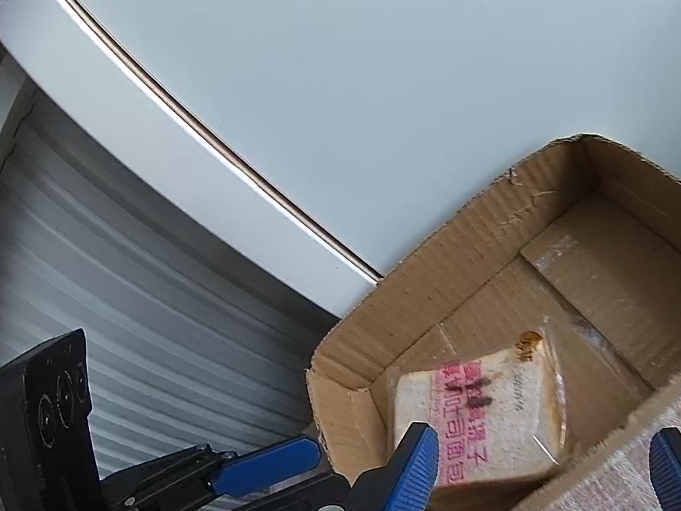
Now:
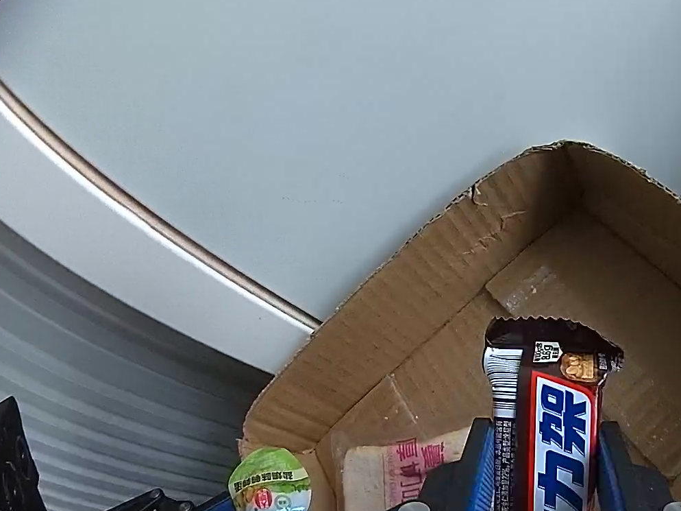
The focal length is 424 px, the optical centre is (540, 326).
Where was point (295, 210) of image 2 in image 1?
[372, 183]
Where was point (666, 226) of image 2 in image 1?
[660, 197]
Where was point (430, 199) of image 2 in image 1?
[477, 181]
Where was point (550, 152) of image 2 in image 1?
[570, 143]
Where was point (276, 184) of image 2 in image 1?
[359, 161]
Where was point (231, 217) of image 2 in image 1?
[322, 184]
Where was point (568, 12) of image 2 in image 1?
[582, 33]
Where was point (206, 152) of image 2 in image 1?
[307, 132]
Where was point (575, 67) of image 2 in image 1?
[590, 77]
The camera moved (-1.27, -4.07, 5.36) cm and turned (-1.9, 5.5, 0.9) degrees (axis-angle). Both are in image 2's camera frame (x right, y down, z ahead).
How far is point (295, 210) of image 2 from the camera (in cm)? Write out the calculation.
Same point in image 1: (372, 183)
Lens distortion: too large to triangulate
Depth by eye ≈ 17.2 cm
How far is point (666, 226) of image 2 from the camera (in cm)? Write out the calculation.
Same point in image 1: (660, 197)
Lens distortion: too large to triangulate
Depth by eye ≈ 19.7 cm
